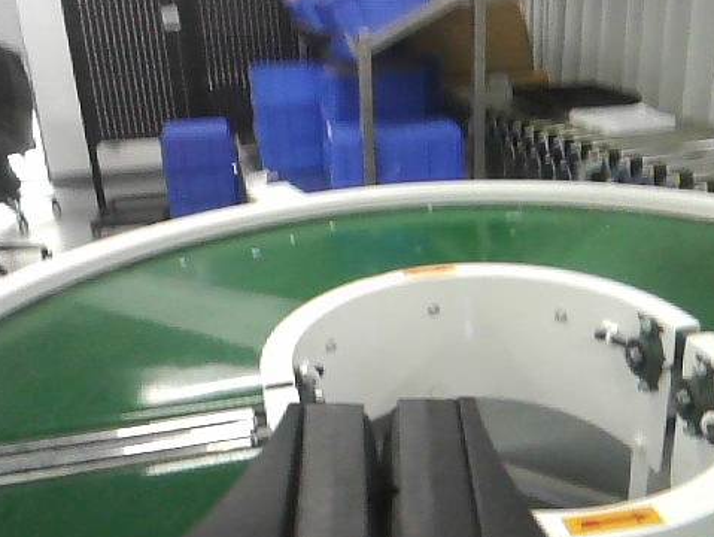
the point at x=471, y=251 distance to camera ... 140.1 cm
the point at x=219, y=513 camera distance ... 9.6 cm
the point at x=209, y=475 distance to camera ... 78.5 cm
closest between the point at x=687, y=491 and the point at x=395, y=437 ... The point at x=395, y=437
